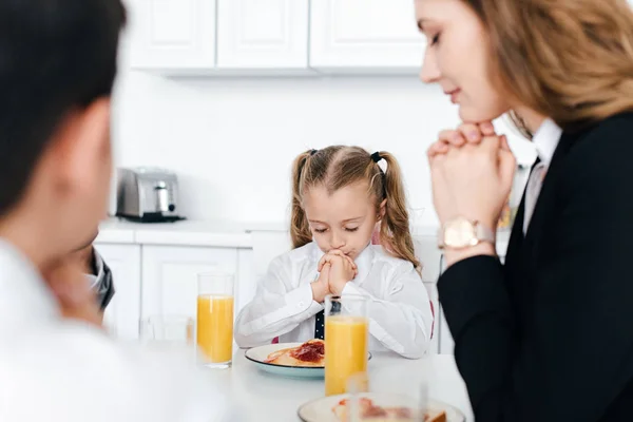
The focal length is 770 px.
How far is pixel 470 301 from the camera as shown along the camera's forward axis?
953 millimetres

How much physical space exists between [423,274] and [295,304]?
777mm

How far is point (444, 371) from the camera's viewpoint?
1.38 metres

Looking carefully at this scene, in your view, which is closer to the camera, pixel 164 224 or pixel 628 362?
pixel 628 362

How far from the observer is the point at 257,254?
2754 millimetres

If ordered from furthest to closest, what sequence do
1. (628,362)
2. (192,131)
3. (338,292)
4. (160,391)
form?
(192,131)
(338,292)
(628,362)
(160,391)

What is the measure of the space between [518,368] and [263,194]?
2636 mm

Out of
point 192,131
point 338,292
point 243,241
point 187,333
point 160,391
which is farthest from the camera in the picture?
point 192,131

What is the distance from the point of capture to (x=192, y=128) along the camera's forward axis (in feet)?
11.6

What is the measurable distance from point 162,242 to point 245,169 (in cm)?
67

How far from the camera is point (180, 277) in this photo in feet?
9.83

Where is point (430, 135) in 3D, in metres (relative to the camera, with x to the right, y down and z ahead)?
(0.49, -0.33, 3.31)

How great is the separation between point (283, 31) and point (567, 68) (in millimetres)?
2233

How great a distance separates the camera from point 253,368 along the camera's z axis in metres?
1.36

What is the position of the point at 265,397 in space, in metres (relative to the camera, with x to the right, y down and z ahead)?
(-0.08, 0.28, 1.17)

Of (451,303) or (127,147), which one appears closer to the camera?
(451,303)

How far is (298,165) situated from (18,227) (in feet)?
5.63

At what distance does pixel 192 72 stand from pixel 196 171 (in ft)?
1.52

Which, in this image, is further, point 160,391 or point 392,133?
point 392,133

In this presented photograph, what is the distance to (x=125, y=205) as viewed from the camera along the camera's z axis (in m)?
3.31

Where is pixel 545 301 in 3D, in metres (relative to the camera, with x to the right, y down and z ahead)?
(0.26, 0.10, 0.87)

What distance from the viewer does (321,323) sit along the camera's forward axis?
2.02 meters

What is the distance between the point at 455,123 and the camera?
10.8 feet
